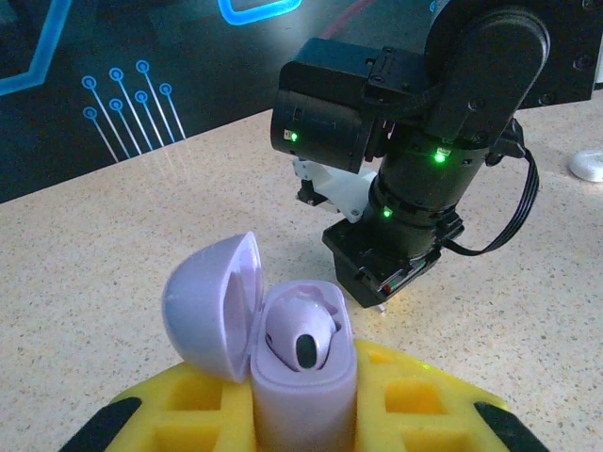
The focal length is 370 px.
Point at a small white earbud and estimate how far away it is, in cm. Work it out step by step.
Pixel: (300, 325)
Edge pixels: (288, 365), (308, 298)
Span in the image = √((308 - 288)² + (365 - 298)²) = 70 px
True span ≈ 1.3 cm
Distance from the camera = focal length · true span / span in the image = 370 · 1.3 / 70 = 6.9 cm
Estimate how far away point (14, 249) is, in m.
0.467
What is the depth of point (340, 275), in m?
0.322
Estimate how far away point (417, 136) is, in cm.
19.8
